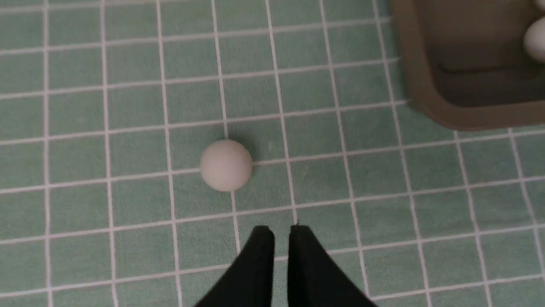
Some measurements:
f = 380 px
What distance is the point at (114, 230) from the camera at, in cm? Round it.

I'd estimate 31 centimeters.

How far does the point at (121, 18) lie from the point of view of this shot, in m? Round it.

0.36 meters.

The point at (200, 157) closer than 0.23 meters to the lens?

Nope

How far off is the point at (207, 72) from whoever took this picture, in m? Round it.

Somewhere near 0.35 meters.

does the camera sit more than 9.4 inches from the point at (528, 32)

Yep

